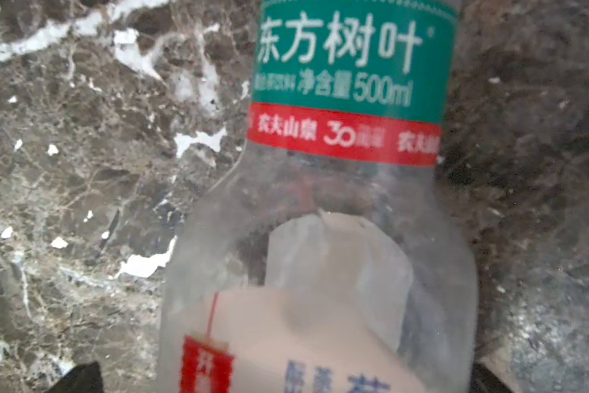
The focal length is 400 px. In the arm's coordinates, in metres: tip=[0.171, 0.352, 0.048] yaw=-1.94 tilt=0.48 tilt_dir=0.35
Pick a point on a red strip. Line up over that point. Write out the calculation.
Red strip: at (336, 134)
Where the gripper would land: (271, 387)
Gap right in the image ≈ 0.018 m
Gap up in the image ≈ 0.057 m
Image right, in the arm's axes = (cos(yaw), sin(yaw)) = (cos(-1.94), sin(-1.94)) = (-0.361, -0.933)
Image up, in the arm's axes = (-sin(yaw), cos(yaw)) = (0.933, -0.361)
Move = gap right * image right + gap up * image up = 0.018 * (-0.361, -0.933) + 0.057 * (0.933, -0.361) = (0.047, -0.037) m
Target = tip + move = (0.171, 0.352) + (0.047, -0.037) = (0.218, 0.315) m
Length of the move = sqrt(0.047^2 + (-0.037)^2) = 0.060 m
Lined up to begin with (within 0.02 m)? 0.060 >= 0.02, so no
